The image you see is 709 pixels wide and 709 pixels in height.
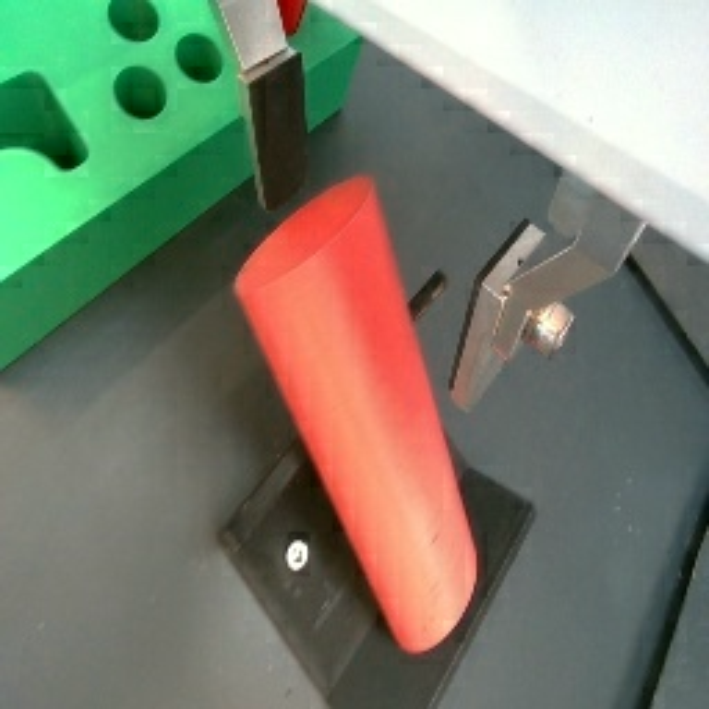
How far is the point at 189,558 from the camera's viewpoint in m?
0.201

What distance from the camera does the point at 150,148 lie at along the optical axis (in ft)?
0.614

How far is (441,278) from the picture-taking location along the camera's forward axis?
7.45 inches

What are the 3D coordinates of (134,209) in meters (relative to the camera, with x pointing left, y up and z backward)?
(0.094, 0.048, -0.190)

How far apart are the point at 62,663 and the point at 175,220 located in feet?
0.519

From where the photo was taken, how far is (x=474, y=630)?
199 mm

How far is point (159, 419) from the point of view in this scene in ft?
0.690

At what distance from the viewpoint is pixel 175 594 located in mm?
196

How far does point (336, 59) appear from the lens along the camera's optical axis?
240mm

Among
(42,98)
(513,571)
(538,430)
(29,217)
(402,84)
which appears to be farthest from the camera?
(402,84)

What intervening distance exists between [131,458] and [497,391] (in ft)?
0.695

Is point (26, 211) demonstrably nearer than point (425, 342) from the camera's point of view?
Yes

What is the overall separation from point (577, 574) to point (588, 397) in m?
0.091

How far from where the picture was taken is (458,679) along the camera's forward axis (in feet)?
0.746

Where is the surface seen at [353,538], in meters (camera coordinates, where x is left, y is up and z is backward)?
(-0.003, -0.055, -0.170)

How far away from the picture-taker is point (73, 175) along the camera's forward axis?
0.571 ft

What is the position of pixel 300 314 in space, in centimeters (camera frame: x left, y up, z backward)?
(1.3, 0.9, -12.4)

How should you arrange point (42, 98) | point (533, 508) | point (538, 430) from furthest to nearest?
point (538, 430) → point (533, 508) → point (42, 98)

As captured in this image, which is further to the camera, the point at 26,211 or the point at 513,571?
the point at 513,571

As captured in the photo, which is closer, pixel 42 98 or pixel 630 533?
pixel 42 98

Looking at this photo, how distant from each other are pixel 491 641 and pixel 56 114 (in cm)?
29.3

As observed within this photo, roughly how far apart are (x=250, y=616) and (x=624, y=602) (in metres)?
0.233

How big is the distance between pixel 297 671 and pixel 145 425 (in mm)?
115
